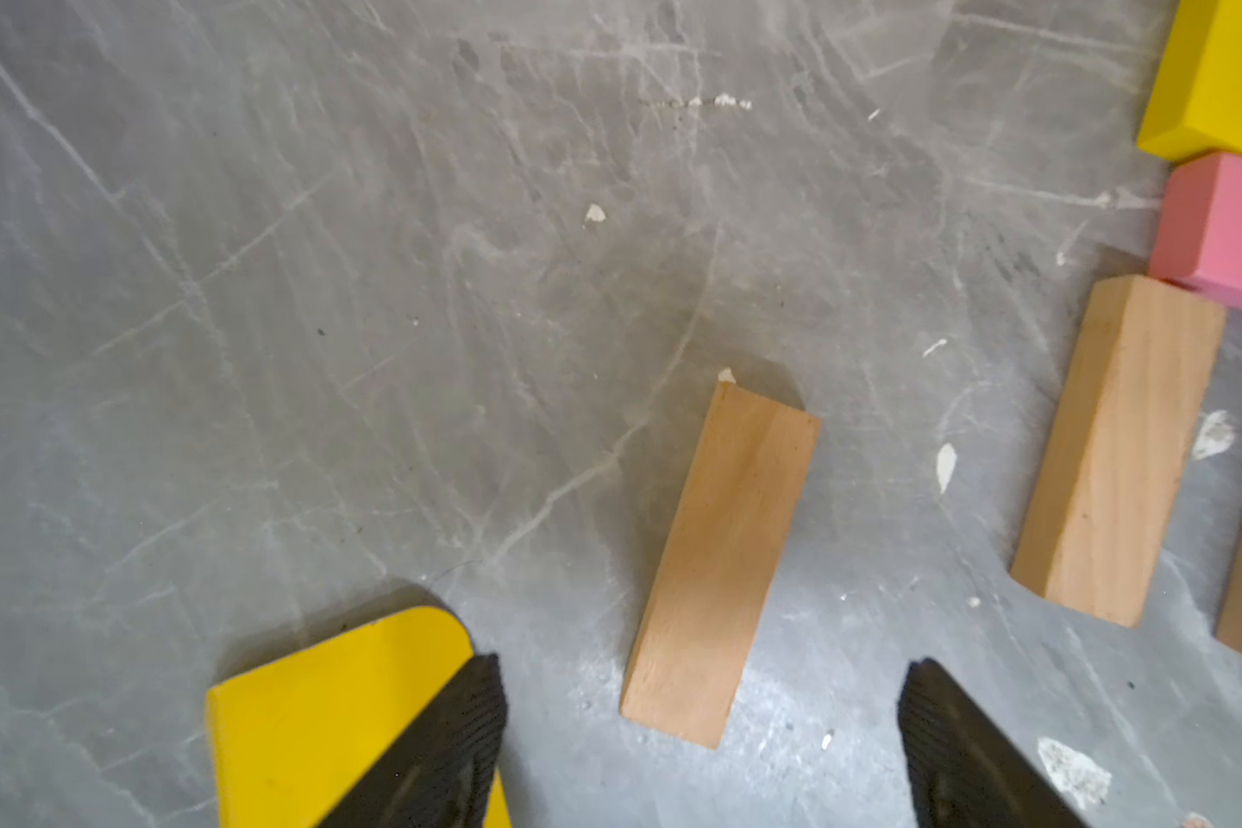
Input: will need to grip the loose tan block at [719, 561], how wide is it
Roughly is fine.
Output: Close to 26 mm.
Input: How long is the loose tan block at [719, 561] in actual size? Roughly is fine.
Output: I'd put the loose tan block at [719, 561] at 75 mm.
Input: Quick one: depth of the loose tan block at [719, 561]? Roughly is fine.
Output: That's 131 mm.
